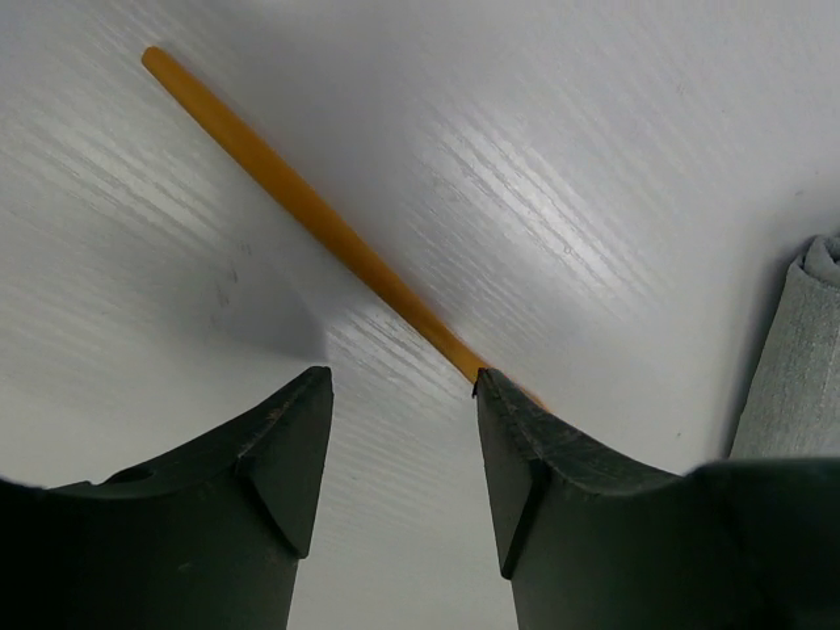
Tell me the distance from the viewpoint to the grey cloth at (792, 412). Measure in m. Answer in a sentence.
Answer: The distance between the lens and the grey cloth at (792, 412) is 0.18 m.
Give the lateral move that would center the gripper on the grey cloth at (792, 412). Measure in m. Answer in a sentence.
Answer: Compared with the fingertips, the grey cloth at (792, 412) sits off to the side by 0.14 m right.
